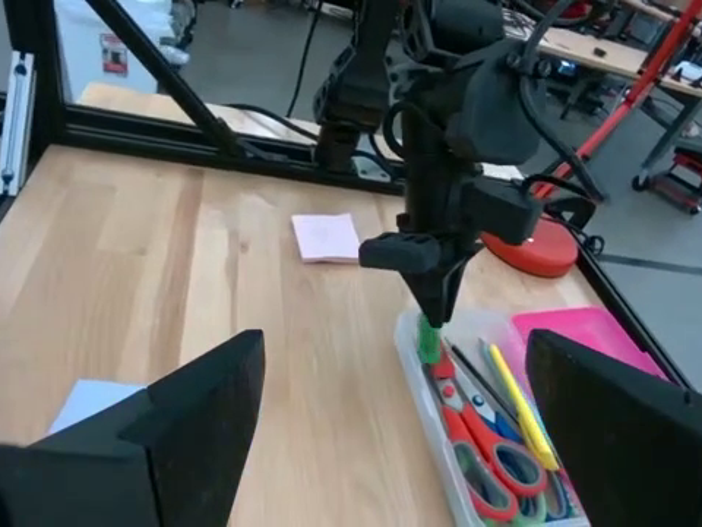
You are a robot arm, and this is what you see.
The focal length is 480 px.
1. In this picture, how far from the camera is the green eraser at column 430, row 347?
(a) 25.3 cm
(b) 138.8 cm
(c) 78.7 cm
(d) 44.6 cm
d
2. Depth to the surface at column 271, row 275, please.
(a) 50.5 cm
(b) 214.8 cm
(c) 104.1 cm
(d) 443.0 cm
a
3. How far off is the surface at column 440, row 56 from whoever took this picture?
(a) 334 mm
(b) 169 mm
a
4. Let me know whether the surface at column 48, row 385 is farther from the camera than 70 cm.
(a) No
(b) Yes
a
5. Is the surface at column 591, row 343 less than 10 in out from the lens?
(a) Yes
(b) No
b
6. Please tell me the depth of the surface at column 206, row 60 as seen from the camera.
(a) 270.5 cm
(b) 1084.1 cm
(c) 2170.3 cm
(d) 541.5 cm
a
